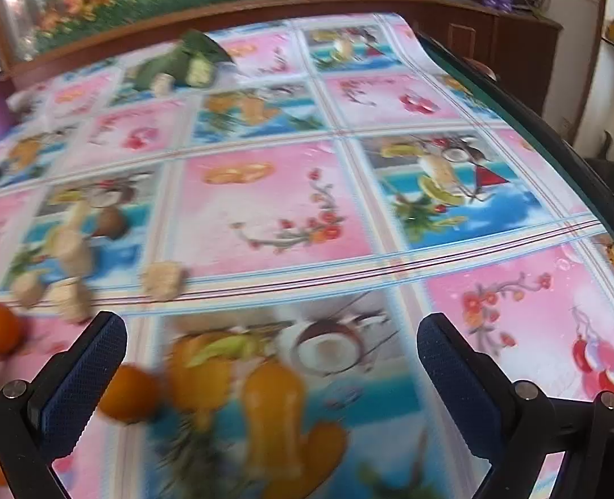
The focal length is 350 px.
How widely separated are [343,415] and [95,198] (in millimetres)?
246

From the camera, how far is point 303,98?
349 millimetres

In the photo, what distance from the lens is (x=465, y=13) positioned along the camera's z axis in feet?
3.30

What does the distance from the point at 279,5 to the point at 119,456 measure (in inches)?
49.78

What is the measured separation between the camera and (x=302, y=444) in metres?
0.13

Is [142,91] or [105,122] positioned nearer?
[105,122]

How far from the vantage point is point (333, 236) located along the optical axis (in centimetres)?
21.3

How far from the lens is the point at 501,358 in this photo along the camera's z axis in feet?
0.49

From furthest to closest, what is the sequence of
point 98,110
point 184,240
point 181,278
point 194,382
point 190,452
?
point 98,110 → point 184,240 → point 181,278 → point 194,382 → point 190,452

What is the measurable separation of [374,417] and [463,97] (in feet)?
1.16

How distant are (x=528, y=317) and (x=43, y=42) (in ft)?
5.41

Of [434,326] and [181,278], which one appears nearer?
[434,326]

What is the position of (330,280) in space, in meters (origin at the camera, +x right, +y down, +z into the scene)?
(0.013, 0.017, 0.191)

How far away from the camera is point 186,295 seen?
0.19 metres

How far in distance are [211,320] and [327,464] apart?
93mm

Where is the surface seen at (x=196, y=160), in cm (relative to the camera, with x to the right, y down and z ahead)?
(-9.1, -7.4, 27.5)

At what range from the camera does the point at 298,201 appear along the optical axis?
236mm

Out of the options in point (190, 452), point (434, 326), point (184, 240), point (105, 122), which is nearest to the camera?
point (434, 326)

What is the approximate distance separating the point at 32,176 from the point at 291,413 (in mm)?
350

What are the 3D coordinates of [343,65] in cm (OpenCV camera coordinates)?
(5.4, -24.3, 41.9)

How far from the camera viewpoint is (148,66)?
38.9 cm

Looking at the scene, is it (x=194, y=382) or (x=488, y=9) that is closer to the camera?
(x=194, y=382)

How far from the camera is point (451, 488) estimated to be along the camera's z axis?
11.1 centimetres
